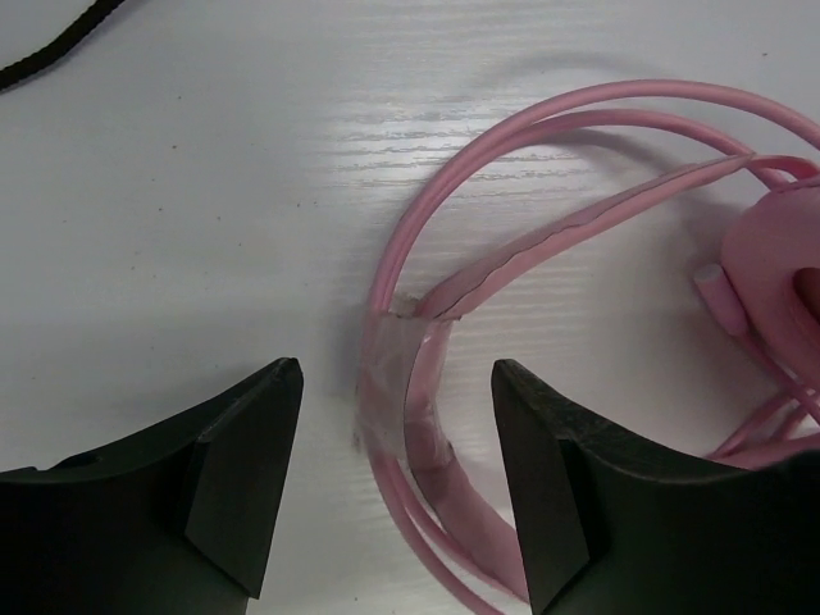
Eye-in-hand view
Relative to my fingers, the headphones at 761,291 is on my right.
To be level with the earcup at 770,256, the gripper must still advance 3.9cm.
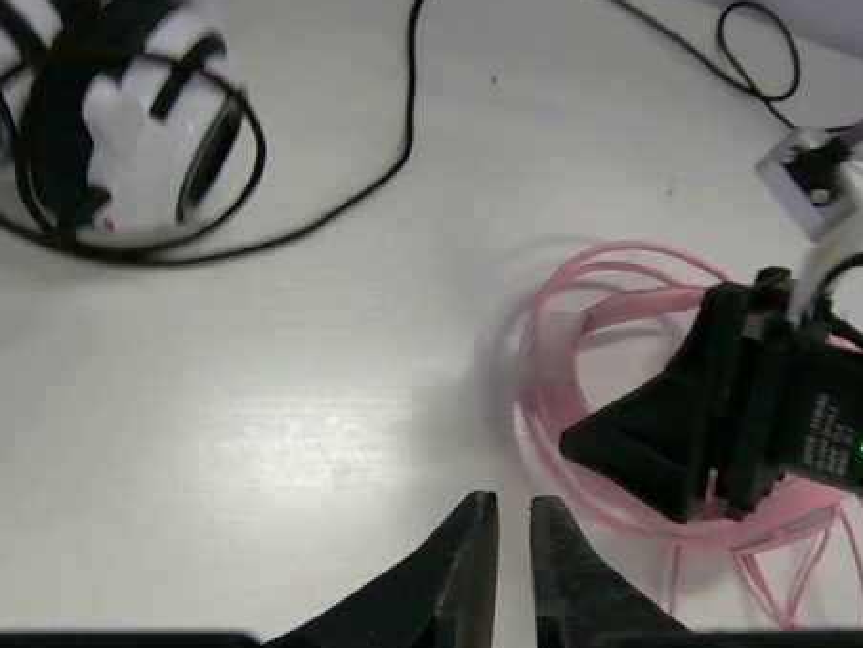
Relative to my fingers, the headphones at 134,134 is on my left.
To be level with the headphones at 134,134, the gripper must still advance 17.5cm.
